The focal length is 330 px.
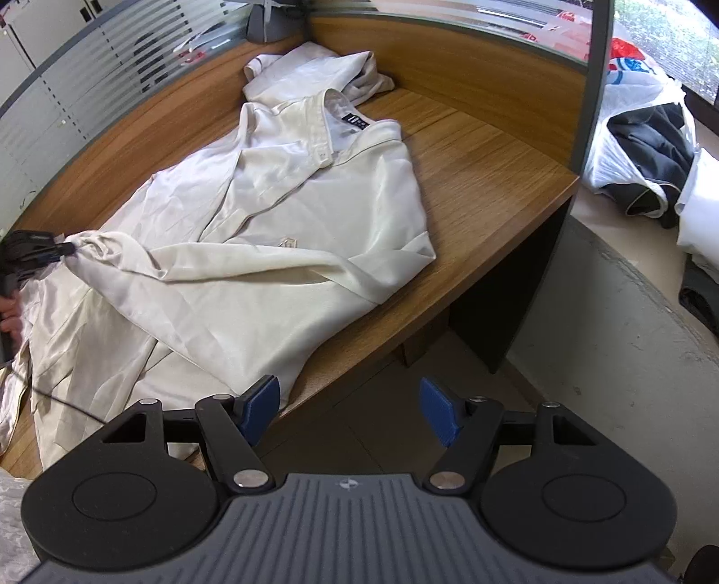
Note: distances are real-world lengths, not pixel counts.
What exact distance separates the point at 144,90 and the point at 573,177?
0.700 m

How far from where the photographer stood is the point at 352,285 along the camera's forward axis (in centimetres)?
27.5

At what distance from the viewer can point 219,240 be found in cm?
36.2

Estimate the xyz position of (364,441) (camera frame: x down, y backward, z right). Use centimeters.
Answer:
(37.7, -89.2, 2.1)

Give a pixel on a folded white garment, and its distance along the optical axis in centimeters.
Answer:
(315,68), 45.9 centimeters

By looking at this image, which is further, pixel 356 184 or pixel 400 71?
pixel 400 71

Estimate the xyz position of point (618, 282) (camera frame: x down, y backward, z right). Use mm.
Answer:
(-36, -391, 389)

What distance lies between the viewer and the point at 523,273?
0.534 metres

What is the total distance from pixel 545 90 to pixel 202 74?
57.8cm

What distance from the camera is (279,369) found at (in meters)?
0.252

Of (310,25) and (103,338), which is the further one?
(310,25)

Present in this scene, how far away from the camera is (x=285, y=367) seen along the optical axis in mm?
253

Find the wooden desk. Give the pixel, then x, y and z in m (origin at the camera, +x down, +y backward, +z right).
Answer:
(485, 180), at (-0.136, -0.325, 0.138)

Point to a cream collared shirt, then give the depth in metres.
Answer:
[279, 234], 0.345 metres

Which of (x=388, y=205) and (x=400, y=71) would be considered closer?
(x=388, y=205)

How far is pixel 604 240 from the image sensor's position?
1.241 ft

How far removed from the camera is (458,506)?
0.049m

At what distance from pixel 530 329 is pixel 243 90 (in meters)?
0.783

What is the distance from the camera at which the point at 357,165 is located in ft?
1.194

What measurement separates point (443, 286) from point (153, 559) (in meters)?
0.273
